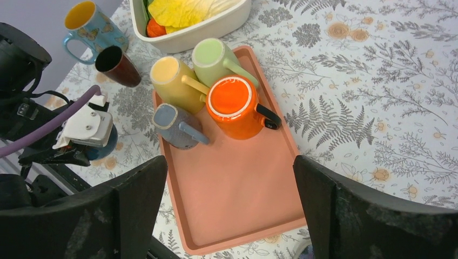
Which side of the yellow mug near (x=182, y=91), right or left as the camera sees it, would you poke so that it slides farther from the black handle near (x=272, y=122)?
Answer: Right
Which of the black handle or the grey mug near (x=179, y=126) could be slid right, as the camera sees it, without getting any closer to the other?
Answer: The black handle
